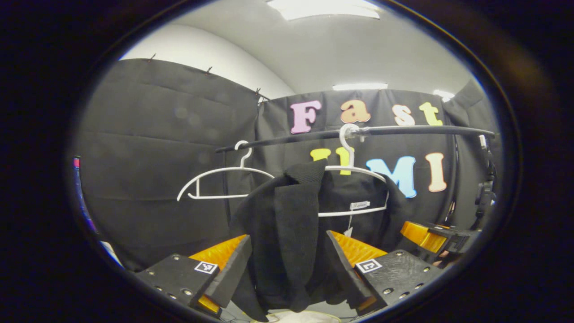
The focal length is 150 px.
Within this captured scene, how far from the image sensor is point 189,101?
0.809m

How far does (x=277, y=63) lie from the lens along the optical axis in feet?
7.330

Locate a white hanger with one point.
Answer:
(351, 158)

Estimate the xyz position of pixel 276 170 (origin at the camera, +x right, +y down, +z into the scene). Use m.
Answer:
(-0.092, 0.079, 1.241)

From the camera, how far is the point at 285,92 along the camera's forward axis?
111.75 inches

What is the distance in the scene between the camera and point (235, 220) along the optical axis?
195mm

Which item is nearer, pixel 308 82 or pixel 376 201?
pixel 376 201

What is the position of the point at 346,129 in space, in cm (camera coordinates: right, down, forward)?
(12.1, -7.5, 26.4)

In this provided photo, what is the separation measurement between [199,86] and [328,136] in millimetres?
1220

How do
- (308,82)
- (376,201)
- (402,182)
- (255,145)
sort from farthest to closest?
(308,82), (402,182), (255,145), (376,201)

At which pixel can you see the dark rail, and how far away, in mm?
(403, 130), 202 mm

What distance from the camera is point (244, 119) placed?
1.290 metres

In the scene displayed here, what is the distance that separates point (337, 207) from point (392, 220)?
14.7cm

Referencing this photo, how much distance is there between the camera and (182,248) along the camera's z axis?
1.863 ft

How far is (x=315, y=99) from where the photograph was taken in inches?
47.25

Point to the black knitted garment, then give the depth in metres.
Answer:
(287,224), 0.168 metres

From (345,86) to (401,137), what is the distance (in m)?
2.785

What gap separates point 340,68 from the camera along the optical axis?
213.5cm

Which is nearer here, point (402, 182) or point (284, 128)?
point (402, 182)

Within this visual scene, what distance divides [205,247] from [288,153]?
1.085m
